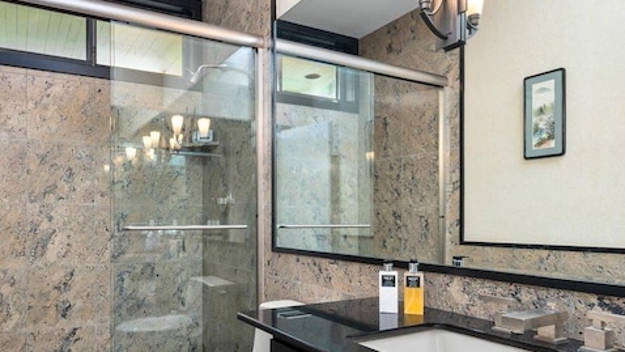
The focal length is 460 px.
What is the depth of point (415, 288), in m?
1.393
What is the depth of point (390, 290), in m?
1.412
